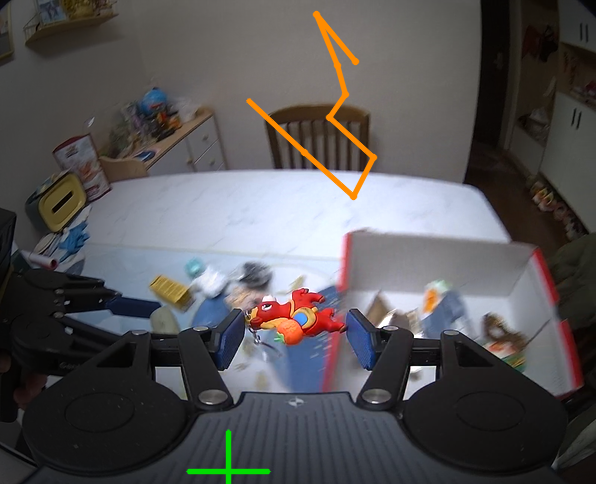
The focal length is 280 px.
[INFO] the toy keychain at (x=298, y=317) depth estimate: 13.8 cm
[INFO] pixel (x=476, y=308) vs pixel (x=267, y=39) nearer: pixel (x=476, y=308)
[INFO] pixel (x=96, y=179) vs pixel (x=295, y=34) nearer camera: pixel (x=96, y=179)
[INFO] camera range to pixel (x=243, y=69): 107.4 cm
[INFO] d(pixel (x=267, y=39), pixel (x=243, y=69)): 18.6 cm
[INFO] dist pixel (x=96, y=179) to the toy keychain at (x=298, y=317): 91.8 cm
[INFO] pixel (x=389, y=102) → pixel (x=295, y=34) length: 51.7 cm
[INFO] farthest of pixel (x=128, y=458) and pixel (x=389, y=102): pixel (x=389, y=102)
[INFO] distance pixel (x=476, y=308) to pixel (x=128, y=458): 43.8 cm
